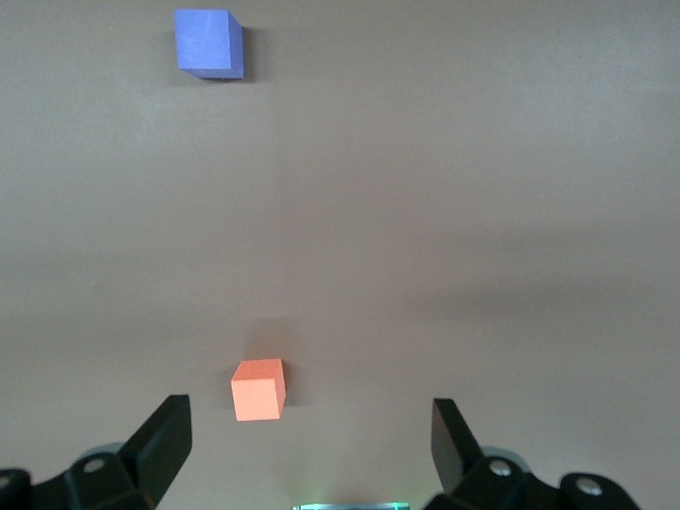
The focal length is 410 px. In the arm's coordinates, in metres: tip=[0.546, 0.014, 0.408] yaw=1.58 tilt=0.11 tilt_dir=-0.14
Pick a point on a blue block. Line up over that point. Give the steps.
Blue block: at (208, 34)
Spot straight below the gripper: (336, 233)
Offset right in the picture ≈ -0.136 m
Offset up in the picture ≈ 0.236 m
Picture right, in the arm's axes = (cos(yaw), sin(yaw)) = (cos(1.58), sin(1.58)) = (-0.009, 1.000)
Picture up, in the arm's axes = (-sin(yaw), cos(yaw)) = (-1.000, -0.009)
Move = offset right × picture right + offset up × picture up = -0.136 × (-0.009, 1.000) + 0.236 × (-1.000, -0.009) = (-0.235, -0.138) m
New position = tip + move = (0.546, 0.014) + (-0.235, -0.138) = (0.311, -0.124) m
Distance to move = √((-0.235)² + (-0.138)²) = 0.273 m
Already lined up (within 0.02 m)? 0.273 ≥ 0.02, so no
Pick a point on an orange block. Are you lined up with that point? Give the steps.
Orange block: at (258, 387)
Spot straight below the gripper: (336, 233)
Offset right in the picture ≈ -0.109 m
Offset up in the picture ≈ -0.203 m
Picture right, in the arm's axes = (cos(yaw), sin(yaw)) = (cos(1.58), sin(1.58)) = (-0.009, 1.000)
Picture up, in the arm's axes = (-sin(yaw), cos(yaw)) = (-1.000, -0.009)
Move = offset right × picture right + offset up × picture up = -0.109 × (-0.009, 1.000) + (-0.203) × (-1.000, -0.009) = (0.204, -0.107) m
New position = tip + move = (0.546, 0.014) + (0.204, -0.107) = (0.750, -0.093) m
Distance to move = √(0.204² + (-0.107)²) = 0.230 m
Lined up (within 0.02 m)? 0.230 ≥ 0.02, so no
